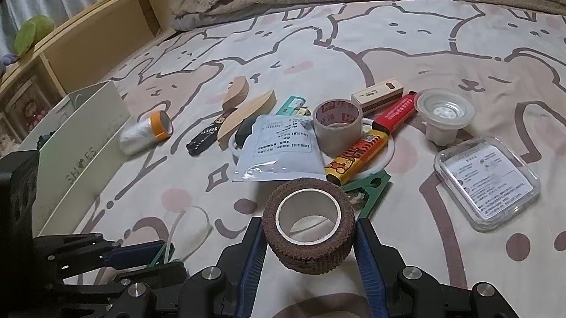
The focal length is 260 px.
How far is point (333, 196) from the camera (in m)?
0.12
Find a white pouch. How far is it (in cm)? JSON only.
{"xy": [279, 150], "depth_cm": 19.3}
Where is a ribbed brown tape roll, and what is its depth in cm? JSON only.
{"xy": [316, 258], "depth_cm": 9.8}
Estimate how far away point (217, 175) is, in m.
0.24
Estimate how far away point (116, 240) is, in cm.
20.5
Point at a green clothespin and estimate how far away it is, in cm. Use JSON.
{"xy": [374, 184], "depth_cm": 18.5}
